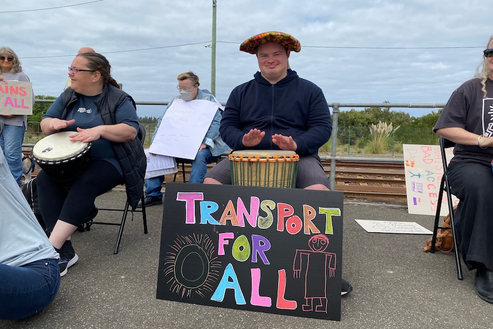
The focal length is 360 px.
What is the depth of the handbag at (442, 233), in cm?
286.7
